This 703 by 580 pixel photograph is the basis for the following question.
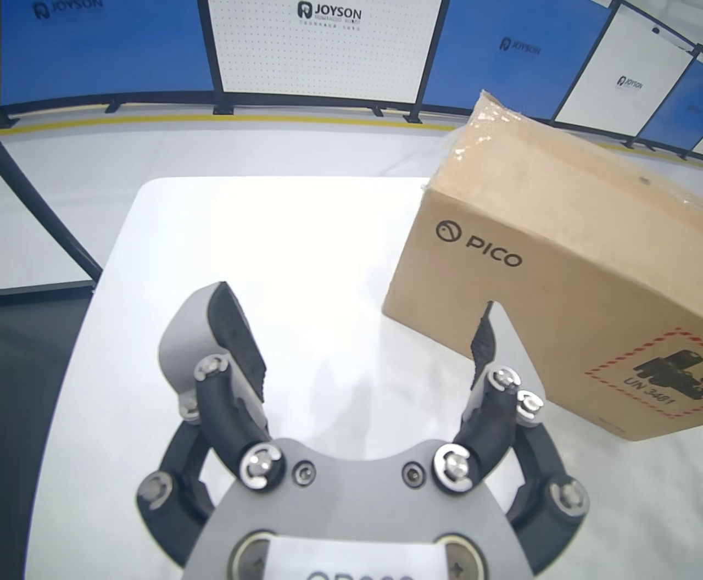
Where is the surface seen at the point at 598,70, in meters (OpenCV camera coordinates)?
(2.131, -1.964, 2.064)

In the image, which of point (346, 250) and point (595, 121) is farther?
point (595, 121)

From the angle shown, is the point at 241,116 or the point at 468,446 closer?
the point at 468,446

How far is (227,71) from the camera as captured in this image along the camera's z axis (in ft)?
5.44

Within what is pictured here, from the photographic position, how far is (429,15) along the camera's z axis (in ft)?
5.38

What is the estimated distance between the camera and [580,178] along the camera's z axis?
0.630 ft

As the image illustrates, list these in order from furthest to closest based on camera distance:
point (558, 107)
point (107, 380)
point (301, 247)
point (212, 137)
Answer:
point (558, 107), point (212, 137), point (301, 247), point (107, 380)

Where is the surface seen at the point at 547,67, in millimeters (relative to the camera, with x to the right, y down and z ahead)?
(1570, -1864, 2016)

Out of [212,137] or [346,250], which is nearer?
[346,250]

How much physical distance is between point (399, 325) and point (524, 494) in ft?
0.76

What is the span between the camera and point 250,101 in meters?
1.85

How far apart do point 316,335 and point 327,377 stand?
0.152 feet

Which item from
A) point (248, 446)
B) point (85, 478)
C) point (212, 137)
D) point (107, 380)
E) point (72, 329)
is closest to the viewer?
point (248, 446)

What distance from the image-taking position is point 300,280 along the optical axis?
31.9 centimetres

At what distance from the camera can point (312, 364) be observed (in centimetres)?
26.1

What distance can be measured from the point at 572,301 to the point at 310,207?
340mm

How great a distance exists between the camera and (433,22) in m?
1.68

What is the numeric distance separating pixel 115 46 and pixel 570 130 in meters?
3.84

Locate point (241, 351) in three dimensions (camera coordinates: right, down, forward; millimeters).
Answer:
(-46, 24, 102)

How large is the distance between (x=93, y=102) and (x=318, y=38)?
156.7cm

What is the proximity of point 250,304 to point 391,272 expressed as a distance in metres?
0.18

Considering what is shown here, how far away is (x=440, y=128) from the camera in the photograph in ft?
7.28

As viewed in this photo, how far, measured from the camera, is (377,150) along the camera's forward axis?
1.82 m
